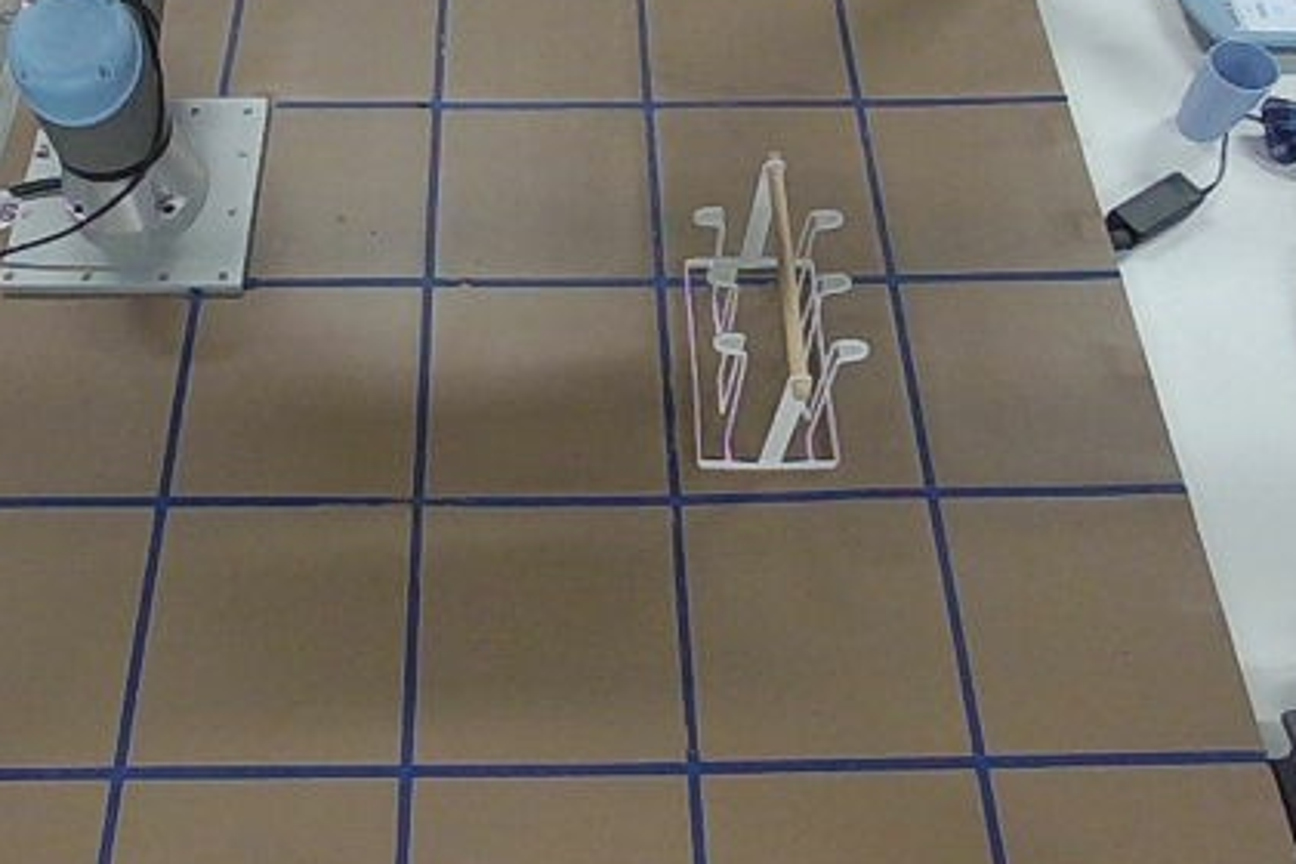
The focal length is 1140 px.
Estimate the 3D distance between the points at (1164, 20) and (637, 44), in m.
0.699
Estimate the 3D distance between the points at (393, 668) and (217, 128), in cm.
63.7
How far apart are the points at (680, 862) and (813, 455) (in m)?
0.381
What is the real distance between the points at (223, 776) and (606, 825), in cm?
31.8
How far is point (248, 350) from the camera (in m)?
1.146
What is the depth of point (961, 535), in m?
1.041
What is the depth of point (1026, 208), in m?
1.221
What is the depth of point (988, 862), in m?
0.907
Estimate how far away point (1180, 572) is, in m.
1.022
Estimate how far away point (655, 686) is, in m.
0.979
